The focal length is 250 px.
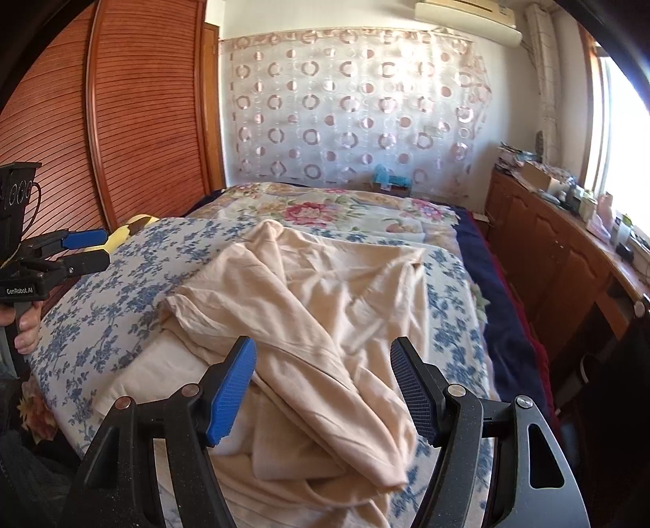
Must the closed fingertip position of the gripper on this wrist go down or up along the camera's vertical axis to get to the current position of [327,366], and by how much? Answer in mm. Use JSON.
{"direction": "down", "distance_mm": 27}

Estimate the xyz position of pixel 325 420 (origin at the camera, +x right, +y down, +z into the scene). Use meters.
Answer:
(0.002, 0.086, 0.134)

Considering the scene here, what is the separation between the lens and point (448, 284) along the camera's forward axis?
30.7 centimetres

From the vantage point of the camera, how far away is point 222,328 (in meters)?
0.209

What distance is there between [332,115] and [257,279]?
1973 millimetres

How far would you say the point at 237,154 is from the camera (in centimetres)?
208.6

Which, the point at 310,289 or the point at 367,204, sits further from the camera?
the point at 367,204

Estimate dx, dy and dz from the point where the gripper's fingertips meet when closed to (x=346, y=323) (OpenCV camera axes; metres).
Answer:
(0.021, 0.008, 0.106)

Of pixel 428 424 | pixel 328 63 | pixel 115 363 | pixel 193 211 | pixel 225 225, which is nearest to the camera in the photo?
pixel 428 424

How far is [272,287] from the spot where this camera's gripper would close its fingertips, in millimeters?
123

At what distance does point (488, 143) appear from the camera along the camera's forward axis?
1.512m

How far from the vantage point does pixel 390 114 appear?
5.349 feet

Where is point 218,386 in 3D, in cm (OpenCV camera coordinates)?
(-3.5, 3.7, 7.4)

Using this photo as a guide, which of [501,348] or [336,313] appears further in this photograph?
[501,348]

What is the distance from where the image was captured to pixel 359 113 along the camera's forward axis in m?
1.679

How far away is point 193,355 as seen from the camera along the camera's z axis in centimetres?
20.4

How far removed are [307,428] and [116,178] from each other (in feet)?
3.623

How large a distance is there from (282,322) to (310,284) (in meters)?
0.083

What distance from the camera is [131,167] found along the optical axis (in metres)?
0.754

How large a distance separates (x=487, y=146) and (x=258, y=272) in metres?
2.182

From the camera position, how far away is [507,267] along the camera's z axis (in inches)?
56.11

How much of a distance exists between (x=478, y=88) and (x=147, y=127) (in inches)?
87.20

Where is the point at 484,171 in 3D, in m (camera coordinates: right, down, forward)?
(1.361, -0.884, 1.667)

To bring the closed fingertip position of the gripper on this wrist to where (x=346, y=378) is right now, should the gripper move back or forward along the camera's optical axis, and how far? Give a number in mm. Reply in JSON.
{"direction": "forward", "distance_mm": 36}

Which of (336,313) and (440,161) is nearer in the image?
(336,313)

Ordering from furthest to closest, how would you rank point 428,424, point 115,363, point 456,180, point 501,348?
point 456,180
point 501,348
point 115,363
point 428,424

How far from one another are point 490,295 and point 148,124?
1.523 metres
